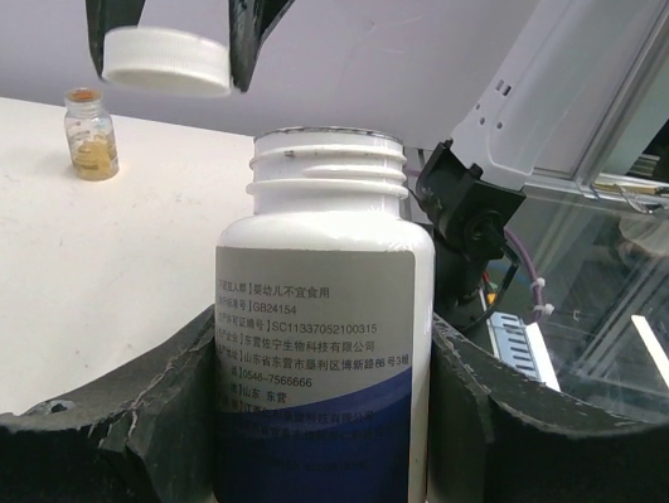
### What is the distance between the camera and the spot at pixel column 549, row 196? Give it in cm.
roughly 72.4 cm

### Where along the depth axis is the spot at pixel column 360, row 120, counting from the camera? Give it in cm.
roughly 75.2 cm

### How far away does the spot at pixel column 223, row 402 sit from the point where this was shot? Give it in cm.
roughly 10.5 cm

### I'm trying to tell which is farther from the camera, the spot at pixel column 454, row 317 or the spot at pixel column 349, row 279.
the spot at pixel column 454, row 317

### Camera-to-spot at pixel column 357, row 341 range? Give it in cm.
roughly 9.5 cm

